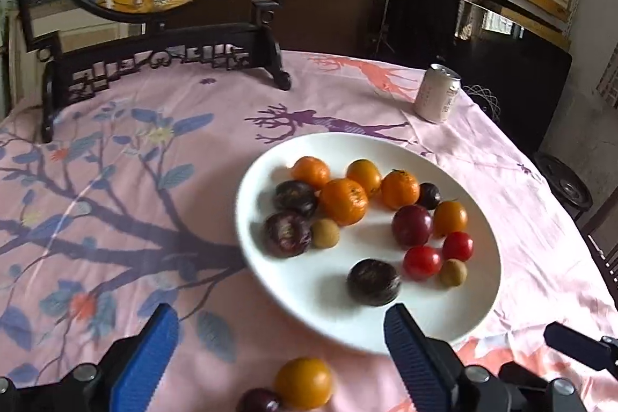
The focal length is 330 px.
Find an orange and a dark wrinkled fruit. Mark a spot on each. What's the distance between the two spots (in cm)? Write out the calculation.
Orange: at (343, 200), depth ≈ 28.0 cm
Dark wrinkled fruit: at (286, 231), depth ≈ 26.3 cm
Offset across the image ≈ 5.6 cm
Depth offset = 28.0 - 26.3 = 1.7 cm
Total distance = √(offset across the image² + depth offset²) = √(5.6² + 1.7²) = 5.9 cm
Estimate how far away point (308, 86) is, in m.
0.518
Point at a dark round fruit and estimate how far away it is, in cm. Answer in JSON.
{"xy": [373, 282], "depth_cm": 24.0}
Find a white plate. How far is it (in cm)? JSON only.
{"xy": [307, 284], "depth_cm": 25.5}
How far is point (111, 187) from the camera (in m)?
0.313
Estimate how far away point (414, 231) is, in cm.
27.6
